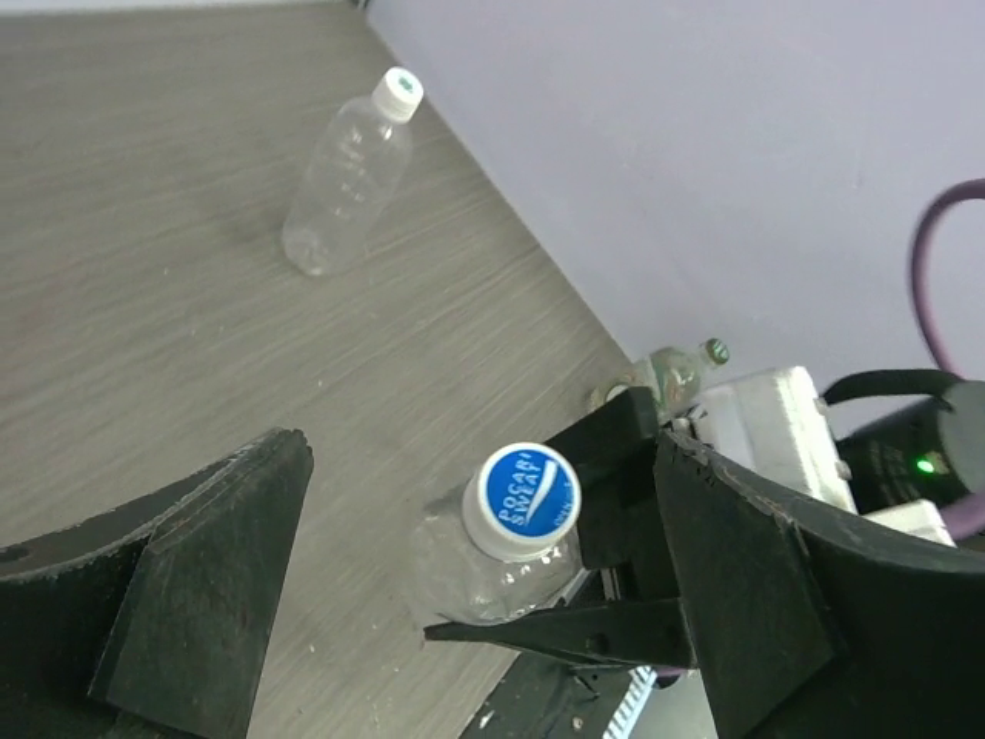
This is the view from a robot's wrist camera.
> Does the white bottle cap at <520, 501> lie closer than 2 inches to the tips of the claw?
Yes
